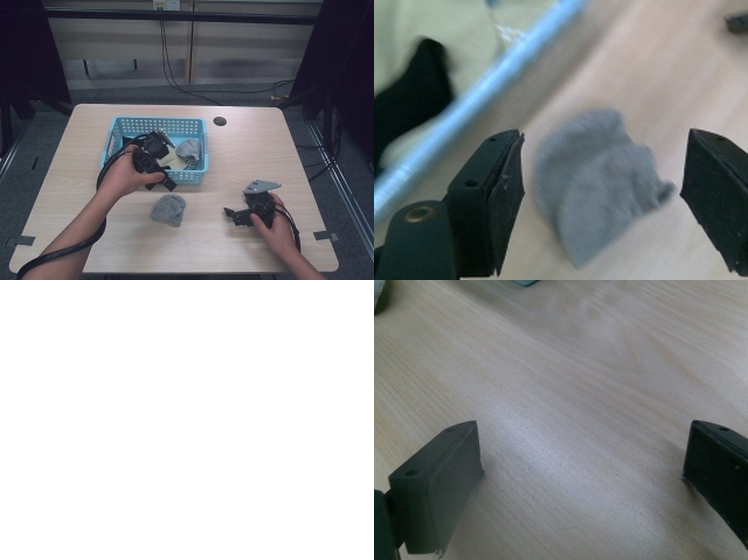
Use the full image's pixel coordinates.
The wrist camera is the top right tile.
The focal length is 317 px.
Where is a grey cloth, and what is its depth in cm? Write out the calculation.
Position in the image: (596, 180)
Endpoints: (554, 128), (626, 227)
Size in the image = √((626 − 554)² + (227 − 128)²) = 122 px
Physical size ≈ 7.7 cm
Depth = focal length × physical size / size in the image = 317 × 7.7 / 122 = 20.0 cm
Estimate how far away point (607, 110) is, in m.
0.203
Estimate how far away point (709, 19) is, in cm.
24.4
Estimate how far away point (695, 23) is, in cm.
24.1
